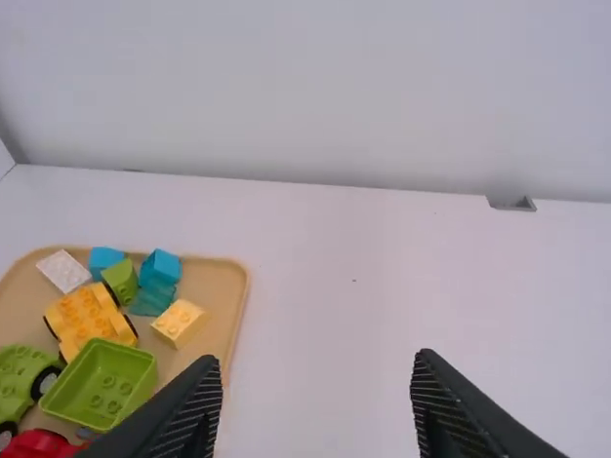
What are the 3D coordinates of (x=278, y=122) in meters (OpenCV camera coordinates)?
(-0.037, -0.149, 0.535)

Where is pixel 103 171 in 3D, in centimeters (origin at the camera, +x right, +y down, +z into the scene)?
(-30.4, -8.6, 58.0)

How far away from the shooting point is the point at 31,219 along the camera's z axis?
501mm

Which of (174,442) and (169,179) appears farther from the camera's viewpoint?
(169,179)

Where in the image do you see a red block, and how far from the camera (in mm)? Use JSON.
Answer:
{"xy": [33, 449], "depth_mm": 276}

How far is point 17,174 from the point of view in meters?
0.573

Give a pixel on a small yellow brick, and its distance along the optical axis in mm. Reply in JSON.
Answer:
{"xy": [177, 322], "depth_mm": 366}

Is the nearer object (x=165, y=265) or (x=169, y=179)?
(x=165, y=265)

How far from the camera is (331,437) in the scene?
0.312 meters

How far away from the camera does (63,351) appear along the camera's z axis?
0.336 m

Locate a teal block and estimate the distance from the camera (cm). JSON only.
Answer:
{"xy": [150, 296], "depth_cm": 39.3}

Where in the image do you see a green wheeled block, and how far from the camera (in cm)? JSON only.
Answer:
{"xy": [20, 383], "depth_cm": 31.4}

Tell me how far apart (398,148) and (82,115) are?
45.8 centimetres

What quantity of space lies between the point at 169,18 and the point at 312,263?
33.9cm

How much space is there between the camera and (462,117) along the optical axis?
50.5cm

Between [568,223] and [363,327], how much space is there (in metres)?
0.343

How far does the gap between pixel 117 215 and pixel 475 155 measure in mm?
503

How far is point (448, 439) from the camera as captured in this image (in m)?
0.072

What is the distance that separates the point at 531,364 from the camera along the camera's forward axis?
0.357 meters

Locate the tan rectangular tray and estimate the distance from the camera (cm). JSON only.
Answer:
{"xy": [219, 290], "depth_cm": 41.7}

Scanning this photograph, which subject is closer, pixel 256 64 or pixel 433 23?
pixel 433 23

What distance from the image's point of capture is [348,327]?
0.388 metres

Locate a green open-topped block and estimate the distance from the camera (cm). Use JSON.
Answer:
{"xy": [101, 383], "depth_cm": 31.7}
